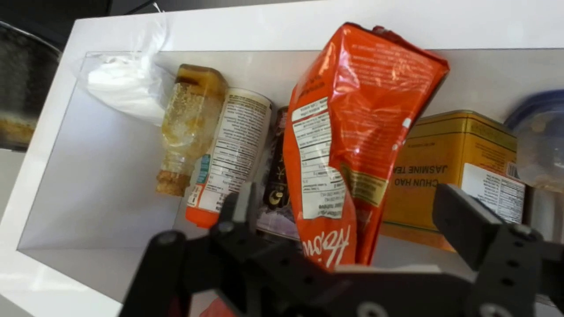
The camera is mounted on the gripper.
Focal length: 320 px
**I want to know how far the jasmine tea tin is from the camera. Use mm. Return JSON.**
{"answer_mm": 271}

